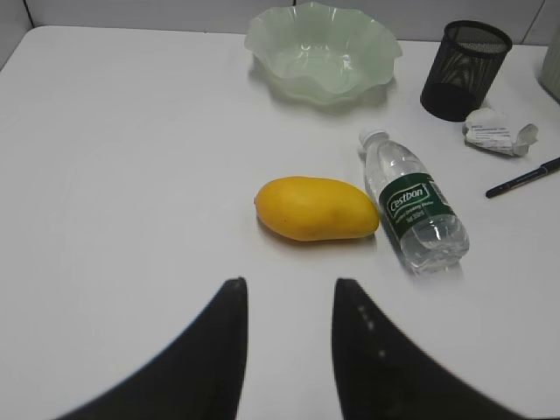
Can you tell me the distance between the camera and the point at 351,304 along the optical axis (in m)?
0.100

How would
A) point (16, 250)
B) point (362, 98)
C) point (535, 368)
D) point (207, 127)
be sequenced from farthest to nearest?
1. point (362, 98)
2. point (207, 127)
3. point (16, 250)
4. point (535, 368)

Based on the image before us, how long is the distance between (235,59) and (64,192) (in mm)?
314

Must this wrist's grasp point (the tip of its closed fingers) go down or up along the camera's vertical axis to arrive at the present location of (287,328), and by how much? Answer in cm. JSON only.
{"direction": "down", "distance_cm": 8.2}

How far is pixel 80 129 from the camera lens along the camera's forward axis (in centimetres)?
51.3

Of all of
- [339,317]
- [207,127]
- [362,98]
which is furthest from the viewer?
[362,98]

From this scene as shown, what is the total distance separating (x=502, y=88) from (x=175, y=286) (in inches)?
21.51

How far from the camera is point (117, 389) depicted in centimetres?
6.9

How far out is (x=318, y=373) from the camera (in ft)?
1.137

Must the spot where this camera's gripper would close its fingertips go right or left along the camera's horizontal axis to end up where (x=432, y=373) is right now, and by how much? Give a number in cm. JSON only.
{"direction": "right", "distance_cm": 2.4}

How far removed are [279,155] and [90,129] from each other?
22.6 cm

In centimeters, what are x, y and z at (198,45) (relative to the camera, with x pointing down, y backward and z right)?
(-22.8, -65.5, -12.4)

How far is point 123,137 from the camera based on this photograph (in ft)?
1.670

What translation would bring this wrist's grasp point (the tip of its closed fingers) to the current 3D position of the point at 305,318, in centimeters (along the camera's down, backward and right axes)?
(7.6, -25.5, 2.0)

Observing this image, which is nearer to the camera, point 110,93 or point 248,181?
point 248,181

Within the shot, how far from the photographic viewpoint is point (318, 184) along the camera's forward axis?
1.374 feet

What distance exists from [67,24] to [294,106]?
1.243 ft

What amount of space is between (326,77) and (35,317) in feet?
1.542

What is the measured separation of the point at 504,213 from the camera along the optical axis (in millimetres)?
476

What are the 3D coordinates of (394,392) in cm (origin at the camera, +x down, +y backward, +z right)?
(3.1, -6.8, 1.8)

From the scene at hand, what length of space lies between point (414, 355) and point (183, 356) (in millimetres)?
43

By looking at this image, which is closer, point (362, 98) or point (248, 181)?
point (248, 181)

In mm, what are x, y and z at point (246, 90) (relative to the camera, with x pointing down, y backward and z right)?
(-144, -589, -46)

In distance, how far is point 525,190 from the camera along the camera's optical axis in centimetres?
50.2

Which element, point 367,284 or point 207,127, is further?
point 207,127

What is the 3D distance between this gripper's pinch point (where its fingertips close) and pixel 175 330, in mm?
269

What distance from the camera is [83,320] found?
0.360 meters
